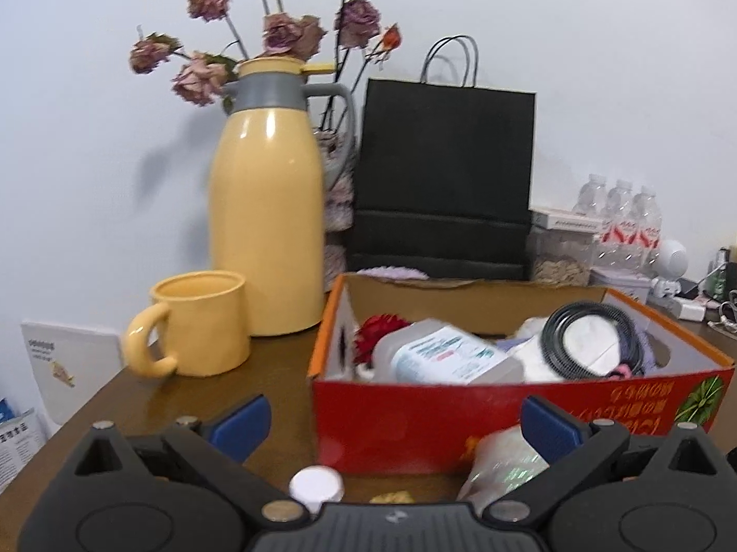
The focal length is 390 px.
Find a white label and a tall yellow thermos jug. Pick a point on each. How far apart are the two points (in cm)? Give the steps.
White label: at (447, 354), depth ≈ 23.9 cm
Tall yellow thermos jug: at (268, 183), depth ≈ 36.3 cm
Offset across the image ≈ 22.4 cm
Depth offset = 36.3 - 23.9 = 12.4 cm
Straight-line distance = √(offset across the image² + depth offset²) = √(22.4² + 12.4²) = 25.6 cm
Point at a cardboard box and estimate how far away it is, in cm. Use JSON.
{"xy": [369, 427], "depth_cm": 20.4}
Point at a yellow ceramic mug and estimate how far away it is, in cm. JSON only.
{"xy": [198, 310], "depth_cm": 29.8}
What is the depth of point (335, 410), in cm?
20.0
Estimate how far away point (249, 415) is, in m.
0.120
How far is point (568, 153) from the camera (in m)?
0.611
